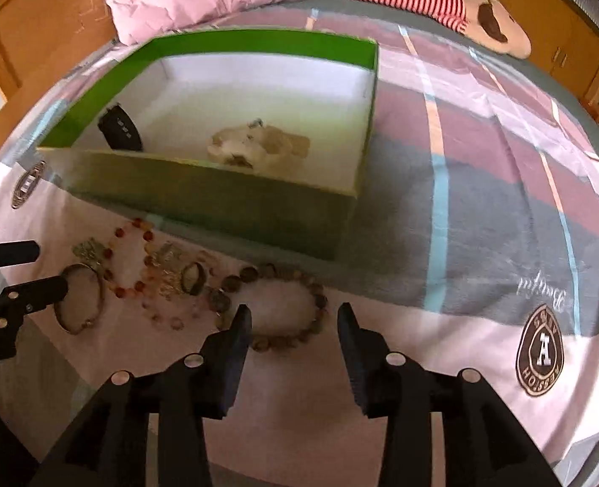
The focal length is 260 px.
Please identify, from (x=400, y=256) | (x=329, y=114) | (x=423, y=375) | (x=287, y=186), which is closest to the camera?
(x=423, y=375)

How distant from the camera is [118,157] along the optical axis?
12.1cm

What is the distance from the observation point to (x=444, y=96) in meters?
0.28

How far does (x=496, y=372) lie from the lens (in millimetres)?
134

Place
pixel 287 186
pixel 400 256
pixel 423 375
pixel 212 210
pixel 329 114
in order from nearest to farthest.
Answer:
pixel 423 375 → pixel 287 186 → pixel 212 210 → pixel 400 256 → pixel 329 114

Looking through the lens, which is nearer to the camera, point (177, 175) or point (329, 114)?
point (177, 175)

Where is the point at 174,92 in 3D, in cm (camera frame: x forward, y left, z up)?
(26.4, 15.9, 19.4)

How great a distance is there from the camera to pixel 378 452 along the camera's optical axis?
0.381 ft

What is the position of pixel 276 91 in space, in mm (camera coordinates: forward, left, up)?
(257, 26, 171)

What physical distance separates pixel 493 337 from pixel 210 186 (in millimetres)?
217

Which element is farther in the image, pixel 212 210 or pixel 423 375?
pixel 212 210

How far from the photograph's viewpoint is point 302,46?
21.7cm

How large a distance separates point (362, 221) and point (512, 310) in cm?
14.9

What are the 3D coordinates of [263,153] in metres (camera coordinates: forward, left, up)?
(0.166, 0.024, 0.060)

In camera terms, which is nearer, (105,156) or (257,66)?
(105,156)

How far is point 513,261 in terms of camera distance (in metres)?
0.17

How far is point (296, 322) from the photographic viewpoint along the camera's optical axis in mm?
154

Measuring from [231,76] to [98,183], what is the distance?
0.20 m

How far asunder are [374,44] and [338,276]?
225mm

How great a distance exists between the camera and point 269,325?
0.502ft

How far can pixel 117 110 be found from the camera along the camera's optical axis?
0.16 metres

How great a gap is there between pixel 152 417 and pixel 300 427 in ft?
0.31

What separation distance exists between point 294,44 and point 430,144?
0.578ft
